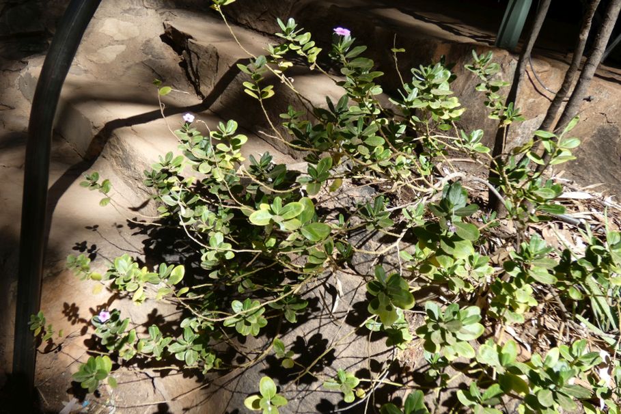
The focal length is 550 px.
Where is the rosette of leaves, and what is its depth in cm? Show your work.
Location: (451, 330)
Edges: (416, 330), (484, 329)
Size in the image = √((484 − 416)² + (330 − 329)²) = 68 px
Physical size ≈ 10.0 cm
Depth = focal length × physical size ÷ size in the image = 550 × 10.0 ÷ 68 = 80.9 cm
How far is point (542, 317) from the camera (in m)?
1.041
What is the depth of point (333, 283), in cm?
110.9
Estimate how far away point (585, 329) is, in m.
0.997
